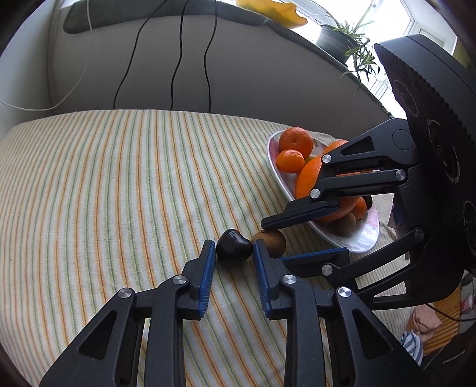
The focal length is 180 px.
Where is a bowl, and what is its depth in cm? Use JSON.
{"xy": [361, 241], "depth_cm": 16.0}
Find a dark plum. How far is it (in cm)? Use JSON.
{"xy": [233, 246], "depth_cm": 12.0}
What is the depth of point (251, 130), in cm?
25.8
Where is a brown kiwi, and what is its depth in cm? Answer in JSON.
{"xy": [271, 242], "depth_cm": 13.1}
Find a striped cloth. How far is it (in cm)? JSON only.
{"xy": [119, 193], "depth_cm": 13.0}
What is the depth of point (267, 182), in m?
0.200
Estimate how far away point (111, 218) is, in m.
0.115
